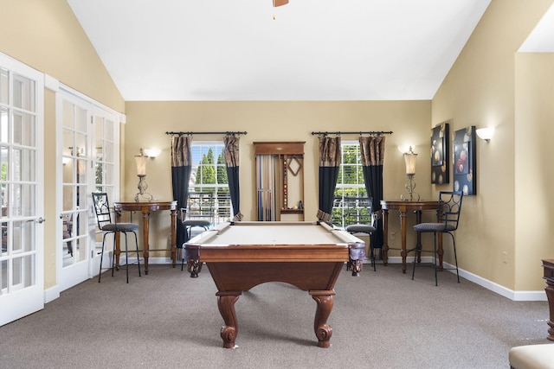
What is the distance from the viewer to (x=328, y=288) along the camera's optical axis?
296 centimetres

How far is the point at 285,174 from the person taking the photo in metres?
6.36

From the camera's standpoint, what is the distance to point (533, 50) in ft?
13.8

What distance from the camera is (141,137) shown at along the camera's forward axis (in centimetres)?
642

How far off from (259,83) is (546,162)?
4063mm

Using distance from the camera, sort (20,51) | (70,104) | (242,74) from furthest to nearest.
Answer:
1. (242,74)
2. (70,104)
3. (20,51)

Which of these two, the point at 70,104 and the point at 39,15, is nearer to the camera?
the point at 39,15

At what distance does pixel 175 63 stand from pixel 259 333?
4206 mm

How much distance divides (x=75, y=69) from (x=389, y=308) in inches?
187

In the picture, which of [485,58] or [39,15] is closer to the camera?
[39,15]

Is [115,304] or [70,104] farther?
[70,104]

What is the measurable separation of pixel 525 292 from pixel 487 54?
290 centimetres

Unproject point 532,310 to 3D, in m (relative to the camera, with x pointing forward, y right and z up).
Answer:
(3.84, 2.60, -1.29)

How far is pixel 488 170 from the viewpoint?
4684mm

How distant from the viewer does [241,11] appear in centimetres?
488

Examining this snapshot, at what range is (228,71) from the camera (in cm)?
588

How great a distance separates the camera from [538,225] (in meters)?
4.18

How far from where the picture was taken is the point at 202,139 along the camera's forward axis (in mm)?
6461

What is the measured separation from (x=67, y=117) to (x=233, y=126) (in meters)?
2.54

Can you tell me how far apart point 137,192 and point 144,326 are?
339cm

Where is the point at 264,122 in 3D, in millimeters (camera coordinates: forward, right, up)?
(6449, -215, 1066)

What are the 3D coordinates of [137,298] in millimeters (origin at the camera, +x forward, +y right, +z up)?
(4312, -1599, -1307)

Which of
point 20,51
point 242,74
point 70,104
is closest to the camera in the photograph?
point 20,51
